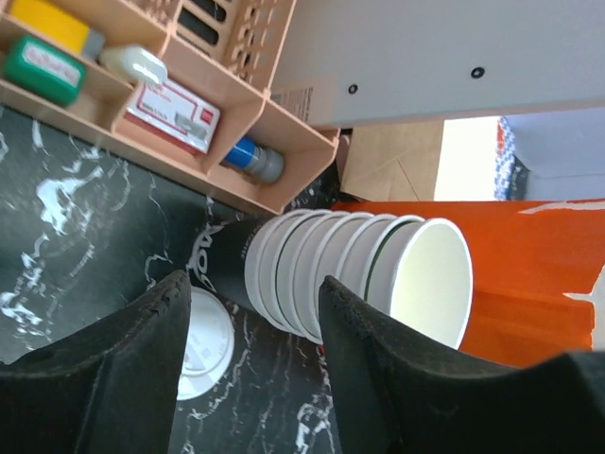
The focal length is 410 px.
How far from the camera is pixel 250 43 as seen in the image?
0.342 metres

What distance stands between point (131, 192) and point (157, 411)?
0.248m

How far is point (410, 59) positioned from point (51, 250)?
29.1 centimetres

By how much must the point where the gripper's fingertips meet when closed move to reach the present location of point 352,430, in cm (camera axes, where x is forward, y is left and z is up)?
(-5.0, -3.0, -3.0)

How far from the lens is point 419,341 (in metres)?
0.087

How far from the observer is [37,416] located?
47mm

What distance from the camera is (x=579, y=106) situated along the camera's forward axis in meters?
0.254

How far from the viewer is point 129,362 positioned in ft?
0.258

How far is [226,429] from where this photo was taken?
38.8 centimetres

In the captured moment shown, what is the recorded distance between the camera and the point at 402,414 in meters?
0.066

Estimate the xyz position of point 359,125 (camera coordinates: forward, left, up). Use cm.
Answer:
(32.2, -4.3, 7.8)

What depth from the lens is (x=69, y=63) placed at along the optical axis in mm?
223

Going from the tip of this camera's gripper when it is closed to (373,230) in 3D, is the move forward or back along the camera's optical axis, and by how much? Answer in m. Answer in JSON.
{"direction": "forward", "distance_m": 0.071}

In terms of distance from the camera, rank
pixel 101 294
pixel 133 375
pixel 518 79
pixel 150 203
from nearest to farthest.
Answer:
1. pixel 133 375
2. pixel 518 79
3. pixel 101 294
4. pixel 150 203

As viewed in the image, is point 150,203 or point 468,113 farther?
point 150,203

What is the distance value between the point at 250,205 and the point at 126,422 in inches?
11.43

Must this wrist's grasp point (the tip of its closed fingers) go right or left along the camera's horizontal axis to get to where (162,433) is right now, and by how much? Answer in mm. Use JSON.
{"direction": "left", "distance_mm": 19}

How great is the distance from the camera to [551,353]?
0.848 ft

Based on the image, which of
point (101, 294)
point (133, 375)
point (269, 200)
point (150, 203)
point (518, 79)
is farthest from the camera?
point (269, 200)

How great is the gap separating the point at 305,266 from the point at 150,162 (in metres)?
0.153

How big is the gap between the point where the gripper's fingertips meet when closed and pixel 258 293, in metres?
0.121

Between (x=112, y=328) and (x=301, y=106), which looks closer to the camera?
(x=112, y=328)

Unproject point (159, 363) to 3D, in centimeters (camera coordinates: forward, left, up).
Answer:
(10.2, 3.7, -3.5)

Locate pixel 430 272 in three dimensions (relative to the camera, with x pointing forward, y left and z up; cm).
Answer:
(23.9, -7.2, -2.6)

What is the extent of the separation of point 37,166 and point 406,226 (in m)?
0.247

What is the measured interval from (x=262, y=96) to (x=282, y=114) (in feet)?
0.079

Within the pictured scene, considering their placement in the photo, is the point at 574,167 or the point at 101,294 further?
the point at 574,167
